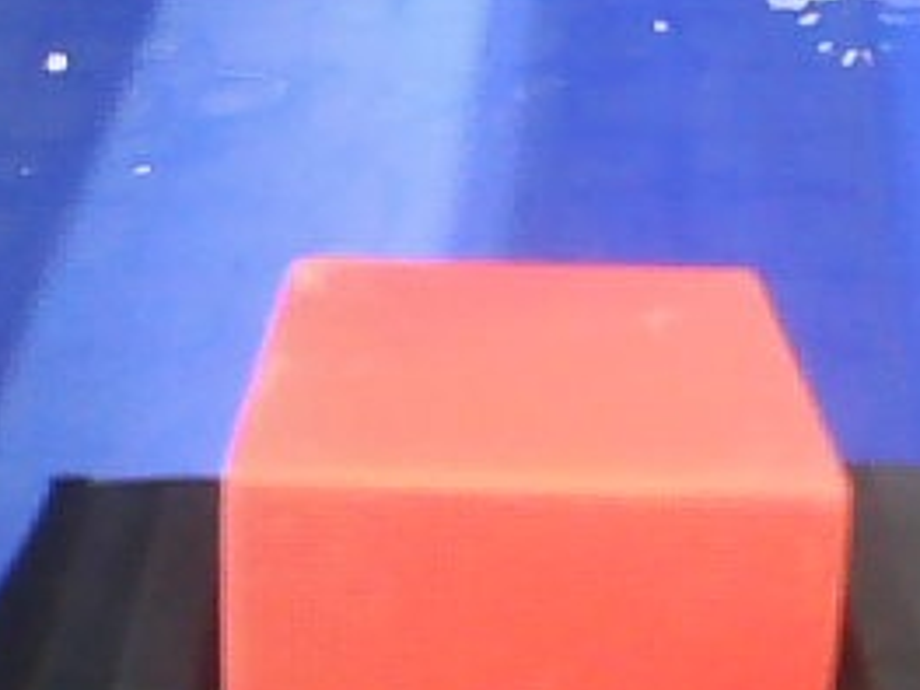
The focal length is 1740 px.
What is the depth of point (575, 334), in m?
0.106
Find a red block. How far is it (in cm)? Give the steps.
Position in the image: (536, 597)
Endpoints: (223, 625), (846, 637)
Size in pixels = sqrt((846 - 223)**2 + (637 - 625)**2) = 623 px
Real size ~ 3.4 cm
Distance = focal length * real size / size in pixels = 1740 * 3.4 / 623 = 9.5 cm
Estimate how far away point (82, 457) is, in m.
0.455
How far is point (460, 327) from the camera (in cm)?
10.6
